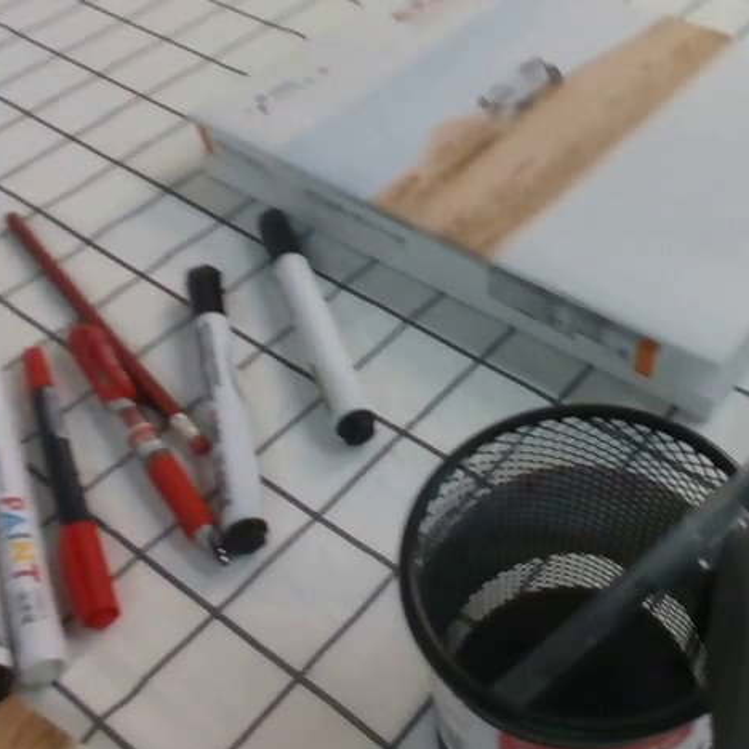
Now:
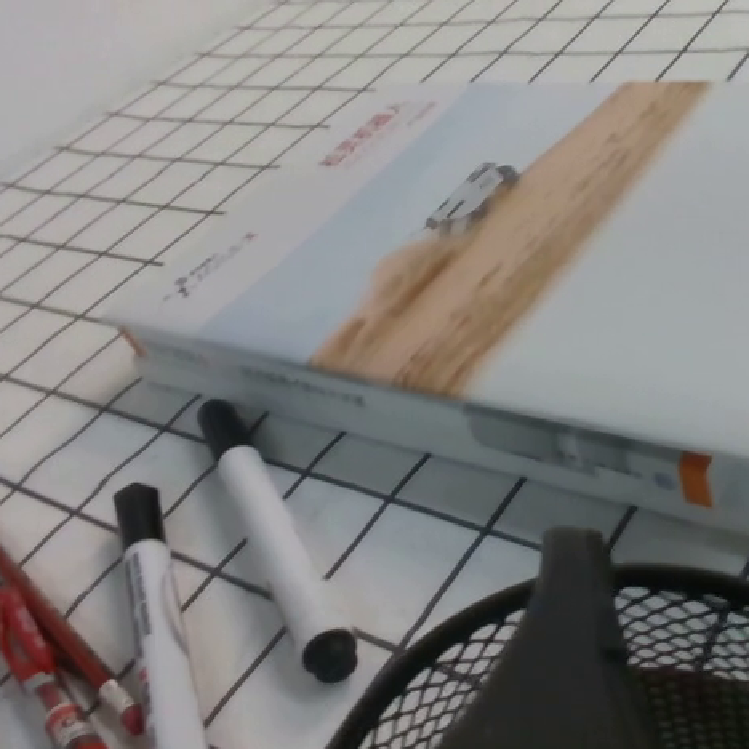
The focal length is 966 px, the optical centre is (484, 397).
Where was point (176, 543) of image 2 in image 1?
[232, 319]
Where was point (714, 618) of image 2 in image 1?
[660, 445]
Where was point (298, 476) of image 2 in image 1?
[335, 287]
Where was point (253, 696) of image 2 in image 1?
[291, 443]
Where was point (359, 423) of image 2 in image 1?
[395, 257]
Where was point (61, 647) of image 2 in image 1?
[138, 381]
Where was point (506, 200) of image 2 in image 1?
[549, 99]
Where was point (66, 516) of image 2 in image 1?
[134, 276]
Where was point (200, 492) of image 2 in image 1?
[254, 282]
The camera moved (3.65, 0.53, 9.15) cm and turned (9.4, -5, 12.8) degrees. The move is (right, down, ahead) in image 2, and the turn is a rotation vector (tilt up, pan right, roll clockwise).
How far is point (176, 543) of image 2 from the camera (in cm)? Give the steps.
Match in image 1: (232, 319)
Lens distortion: small
With the camera's turn undone = (232, 319) rotated by (-9.4, 5, -12.8) degrees = (326, 524)
Parallax in x = 326 - 176 = 150 px
Pixels from centre = 326 - 484 = -158 px
Depth = (focal length * move right - pixels from centre * move ahead) / parallax = (966 * 3.65 - (-158) * 9.15) / 150 = (3525.9 - (-1445.7)) / 150 = 4971.6 / 150 = 33.1 cm
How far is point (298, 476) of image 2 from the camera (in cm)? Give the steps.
Match in image 1: (335, 287)
Lens distortion: small
With the camera's turn undone = (335, 287) rotated by (-9.4, 5, -12.8) degrees = (417, 471)
Parallax in x = 417 - 298 = 119 px
Pixels from centre = 417 - 484 = -67 px
Depth = (focal length * move right - pixels from centre * move ahead) / parallax = (966 * 3.65 - (-67) * 9.15) / 119 = (3525.9 - (-613.05)) / 119 = 4138.95 / 119 = 34.8 cm
